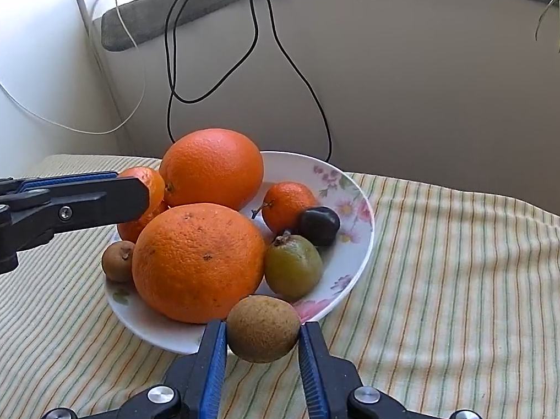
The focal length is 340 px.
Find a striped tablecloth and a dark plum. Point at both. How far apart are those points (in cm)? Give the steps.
Striped tablecloth: at (505, 314), depth ~ 16.1 cm
Dark plum: at (319, 226), depth ~ 20.0 cm
Difference across the image ~ 12.3 cm
Depth difference = 20.0 - 16.1 = 3.9 cm
Straight-line distance = sqrt(difference across the image**2 + depth difference**2) = sqrt(12.3**2 + 3.9**2) = 12.9 cm
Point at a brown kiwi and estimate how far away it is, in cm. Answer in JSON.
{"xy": [264, 329], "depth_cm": 11.3}
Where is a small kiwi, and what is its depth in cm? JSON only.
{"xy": [117, 261], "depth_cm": 18.8}
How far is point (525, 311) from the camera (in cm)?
15.7
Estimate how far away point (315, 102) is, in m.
0.435
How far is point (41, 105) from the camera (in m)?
0.452
